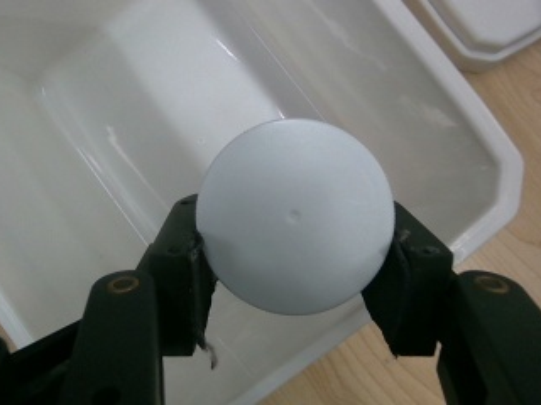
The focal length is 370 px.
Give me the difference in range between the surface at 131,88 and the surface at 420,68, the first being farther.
~0.123 m.
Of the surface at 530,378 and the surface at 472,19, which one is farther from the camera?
The surface at 472,19.
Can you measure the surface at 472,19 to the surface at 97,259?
~0.262 m.
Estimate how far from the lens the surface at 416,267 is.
~0.074 m.
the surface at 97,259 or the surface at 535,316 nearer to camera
The surface at 535,316.
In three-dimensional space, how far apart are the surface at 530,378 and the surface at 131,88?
~0.262 m.
